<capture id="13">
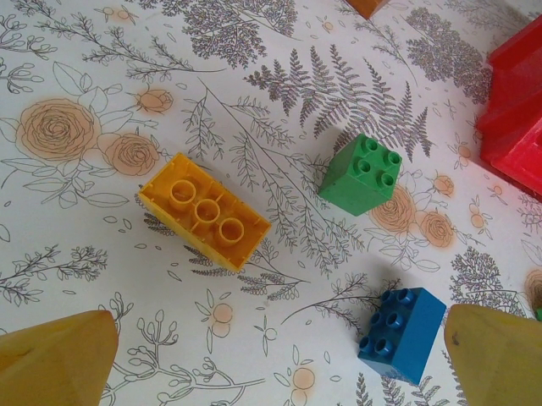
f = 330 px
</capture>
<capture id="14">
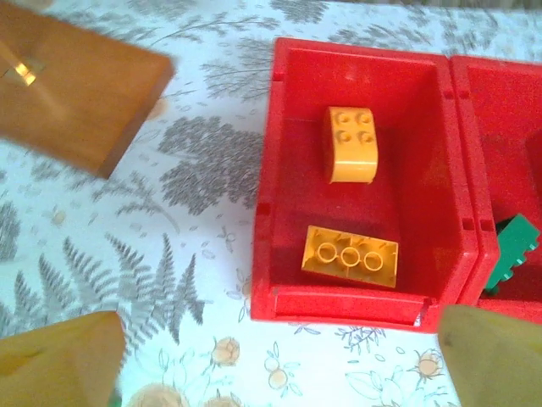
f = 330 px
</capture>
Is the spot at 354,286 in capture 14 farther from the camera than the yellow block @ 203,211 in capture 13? yes
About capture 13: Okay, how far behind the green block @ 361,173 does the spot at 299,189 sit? 3.3 cm
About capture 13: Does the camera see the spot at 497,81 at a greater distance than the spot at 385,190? yes
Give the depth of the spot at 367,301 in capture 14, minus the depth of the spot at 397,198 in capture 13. -4.5 cm
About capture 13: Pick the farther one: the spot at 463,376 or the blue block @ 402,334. the blue block @ 402,334
